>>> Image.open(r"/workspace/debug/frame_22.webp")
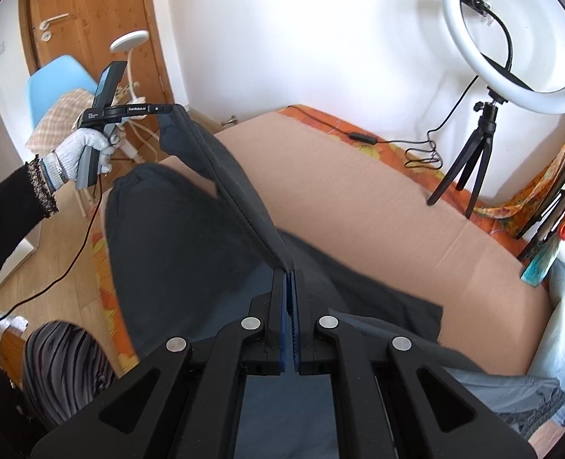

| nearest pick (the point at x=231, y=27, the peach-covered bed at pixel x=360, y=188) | peach-covered bed at pixel x=360, y=188 |
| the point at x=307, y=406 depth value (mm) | 191 |
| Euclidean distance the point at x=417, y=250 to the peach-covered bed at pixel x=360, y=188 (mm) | 143 |
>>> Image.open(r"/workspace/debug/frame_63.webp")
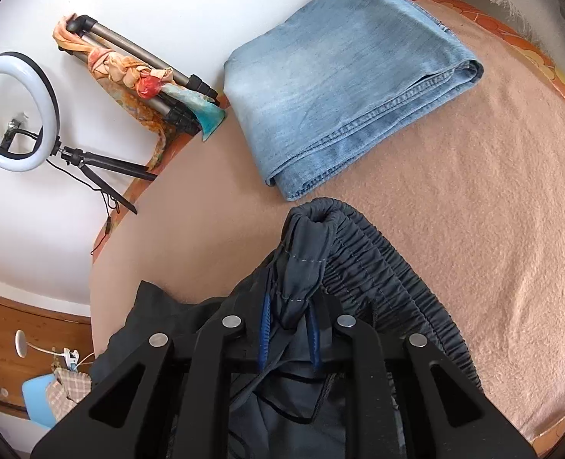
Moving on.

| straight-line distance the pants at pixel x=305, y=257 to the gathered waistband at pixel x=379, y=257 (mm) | 68 |
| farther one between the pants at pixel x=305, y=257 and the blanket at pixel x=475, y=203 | blanket |
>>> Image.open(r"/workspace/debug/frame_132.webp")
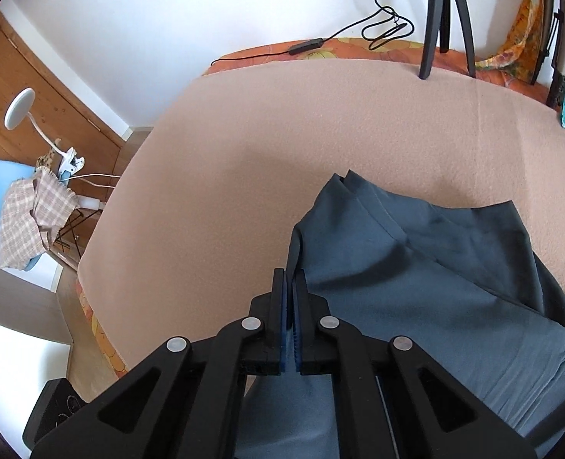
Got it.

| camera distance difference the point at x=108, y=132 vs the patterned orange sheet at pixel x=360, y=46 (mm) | 858 |
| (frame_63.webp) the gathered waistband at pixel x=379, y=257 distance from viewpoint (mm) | 138 |
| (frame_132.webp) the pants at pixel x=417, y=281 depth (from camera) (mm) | 140 |
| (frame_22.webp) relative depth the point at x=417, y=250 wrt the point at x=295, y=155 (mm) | -150 |
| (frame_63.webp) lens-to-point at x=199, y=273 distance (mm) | 269 |
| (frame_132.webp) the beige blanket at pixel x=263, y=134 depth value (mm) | 269 |
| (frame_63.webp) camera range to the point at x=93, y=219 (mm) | 558 |
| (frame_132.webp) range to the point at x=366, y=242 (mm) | 158 |
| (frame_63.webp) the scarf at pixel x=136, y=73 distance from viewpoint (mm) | 214 |
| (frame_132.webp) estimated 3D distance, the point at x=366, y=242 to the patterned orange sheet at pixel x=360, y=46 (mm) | 328 |
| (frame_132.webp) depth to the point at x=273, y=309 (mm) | 89 |
